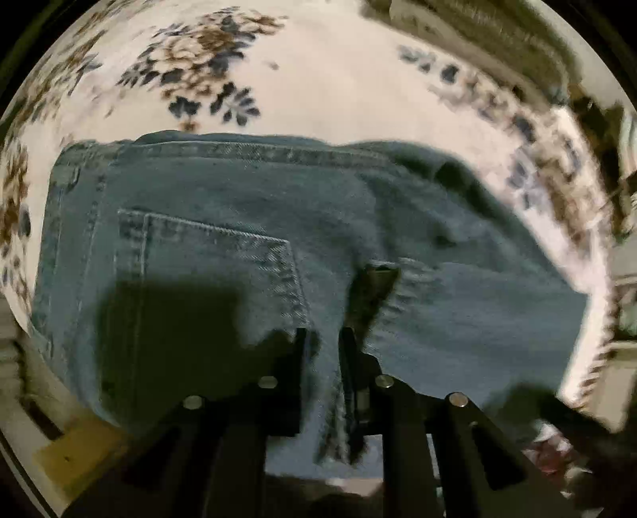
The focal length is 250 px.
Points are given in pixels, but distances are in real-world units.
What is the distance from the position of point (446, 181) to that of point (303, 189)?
0.355 ft

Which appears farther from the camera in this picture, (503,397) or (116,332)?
(503,397)

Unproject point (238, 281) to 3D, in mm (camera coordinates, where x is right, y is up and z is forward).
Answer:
(-55, -7, 158)

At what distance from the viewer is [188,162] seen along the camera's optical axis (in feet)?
0.476

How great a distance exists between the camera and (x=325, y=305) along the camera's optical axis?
16.4cm

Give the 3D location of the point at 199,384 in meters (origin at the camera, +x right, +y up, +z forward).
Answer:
(-0.084, -0.079, 0.142)

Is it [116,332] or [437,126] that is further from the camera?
[437,126]

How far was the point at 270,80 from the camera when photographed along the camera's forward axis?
16.4 cm

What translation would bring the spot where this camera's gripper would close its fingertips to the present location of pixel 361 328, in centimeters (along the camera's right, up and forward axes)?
(2.8, -0.5, 3.2)

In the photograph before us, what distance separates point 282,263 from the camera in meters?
0.161

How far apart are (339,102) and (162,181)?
0.508ft

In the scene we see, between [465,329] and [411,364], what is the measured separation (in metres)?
0.058

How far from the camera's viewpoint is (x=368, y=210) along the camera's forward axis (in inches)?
6.36

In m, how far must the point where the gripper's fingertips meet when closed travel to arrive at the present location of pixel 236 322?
0.061

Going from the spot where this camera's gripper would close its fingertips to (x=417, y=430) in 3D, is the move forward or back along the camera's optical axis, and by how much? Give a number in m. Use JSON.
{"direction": "back", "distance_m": 0.073}

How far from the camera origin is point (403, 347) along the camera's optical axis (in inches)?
6.58

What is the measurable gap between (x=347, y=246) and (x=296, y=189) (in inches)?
2.01

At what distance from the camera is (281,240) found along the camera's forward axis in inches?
6.26

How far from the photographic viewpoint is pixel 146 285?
0.492 feet

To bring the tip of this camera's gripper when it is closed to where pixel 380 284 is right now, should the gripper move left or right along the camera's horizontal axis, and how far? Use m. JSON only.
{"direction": "right", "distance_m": 0.042}

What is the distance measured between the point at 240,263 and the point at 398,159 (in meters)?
0.135

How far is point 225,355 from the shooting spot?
0.149m

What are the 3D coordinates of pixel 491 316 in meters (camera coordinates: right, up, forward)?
(0.155, -0.042, 0.180)

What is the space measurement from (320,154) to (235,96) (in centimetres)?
10.4
